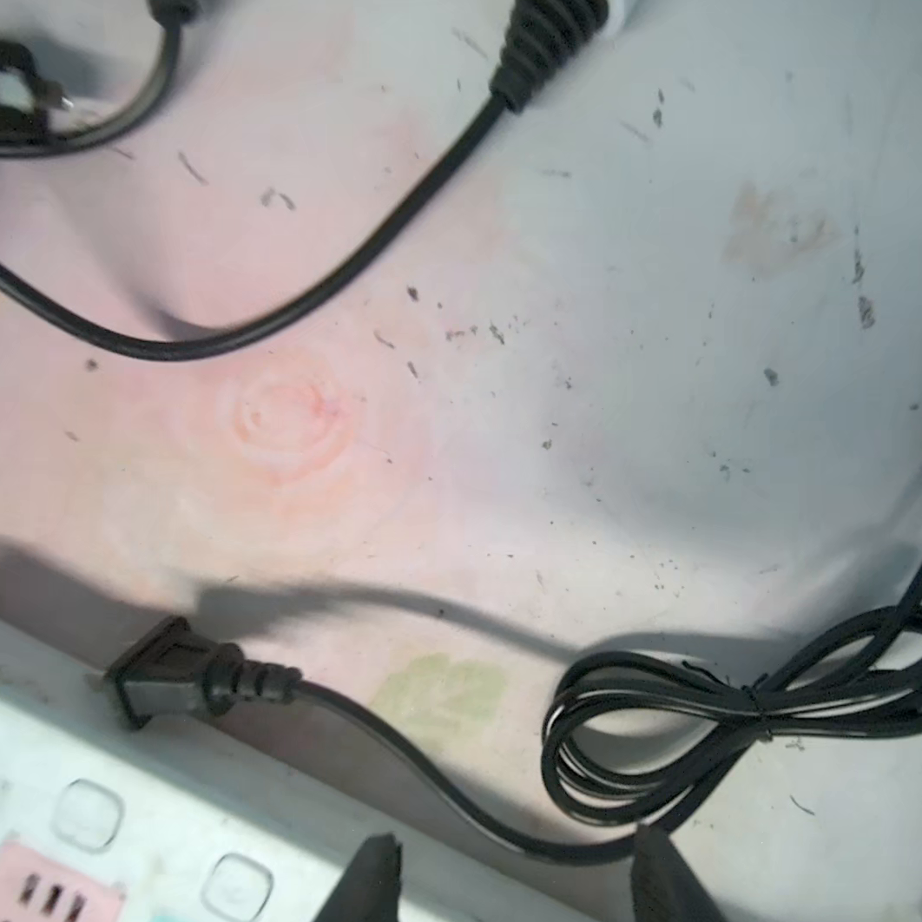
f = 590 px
Input: To keep away from the power strip, should the gripper head left or head right?
Output: right
Input: Straight-line from the fingertips, is the black plug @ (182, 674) at most 0.06 m away?
Output: Nope.
Input: To get to the power strip, what vertical direction in the photo does the black plug need to move in?
Output: down
